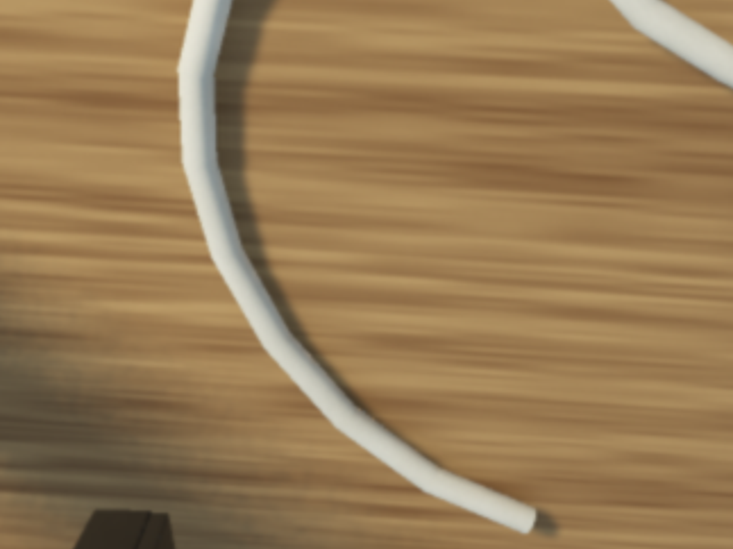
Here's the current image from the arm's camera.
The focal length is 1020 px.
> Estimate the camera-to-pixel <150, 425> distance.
0.248 m.
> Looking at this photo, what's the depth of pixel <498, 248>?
0.213 m.
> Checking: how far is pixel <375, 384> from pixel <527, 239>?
0.051 m.
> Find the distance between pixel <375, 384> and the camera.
0.234 m.
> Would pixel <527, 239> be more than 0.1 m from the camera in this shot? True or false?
True.
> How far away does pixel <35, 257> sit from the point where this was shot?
0.229 m.
